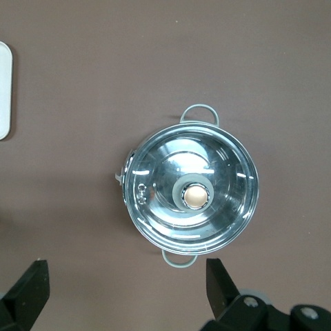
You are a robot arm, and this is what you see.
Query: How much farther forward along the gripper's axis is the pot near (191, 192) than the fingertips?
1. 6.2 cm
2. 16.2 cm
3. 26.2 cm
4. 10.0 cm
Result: 3
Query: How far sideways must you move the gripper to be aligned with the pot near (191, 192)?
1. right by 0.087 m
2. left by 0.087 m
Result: 1
